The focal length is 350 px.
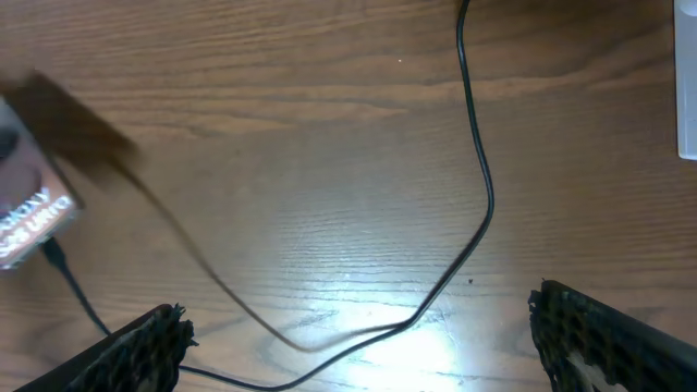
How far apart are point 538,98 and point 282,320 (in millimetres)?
303

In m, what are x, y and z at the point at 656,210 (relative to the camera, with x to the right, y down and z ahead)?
(0.245, 0.013, 0.276)

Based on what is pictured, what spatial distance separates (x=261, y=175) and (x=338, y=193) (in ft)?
0.24

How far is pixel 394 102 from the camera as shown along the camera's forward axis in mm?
303

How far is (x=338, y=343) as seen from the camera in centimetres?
33.9

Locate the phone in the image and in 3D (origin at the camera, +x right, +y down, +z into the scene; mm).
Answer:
(27,212), at (-265, 15, 292)

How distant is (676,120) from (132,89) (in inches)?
18.59

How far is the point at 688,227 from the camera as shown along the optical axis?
0.27m

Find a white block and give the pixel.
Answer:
(686, 99)

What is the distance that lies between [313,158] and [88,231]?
26.4cm

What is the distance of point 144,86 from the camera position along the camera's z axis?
13.59 inches

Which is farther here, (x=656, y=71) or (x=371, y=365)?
(x=371, y=365)

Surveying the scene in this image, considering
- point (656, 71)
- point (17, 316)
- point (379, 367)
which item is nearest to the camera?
point (656, 71)

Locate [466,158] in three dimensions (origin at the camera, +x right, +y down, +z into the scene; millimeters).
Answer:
(102, -30, 297)

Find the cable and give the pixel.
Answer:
[490,196]

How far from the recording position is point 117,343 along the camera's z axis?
0.258ft

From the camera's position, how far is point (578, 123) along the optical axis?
278 mm

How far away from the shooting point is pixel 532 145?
11.28 inches

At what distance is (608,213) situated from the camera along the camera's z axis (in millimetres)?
282

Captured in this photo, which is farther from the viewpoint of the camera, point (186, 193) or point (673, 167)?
point (186, 193)
